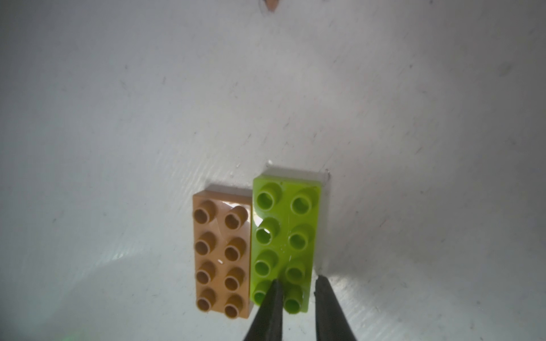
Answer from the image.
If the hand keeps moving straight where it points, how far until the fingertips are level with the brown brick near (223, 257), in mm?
6 mm.
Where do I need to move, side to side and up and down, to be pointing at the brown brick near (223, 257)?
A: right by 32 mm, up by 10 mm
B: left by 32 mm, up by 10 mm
B: left by 32 mm, up by 10 mm
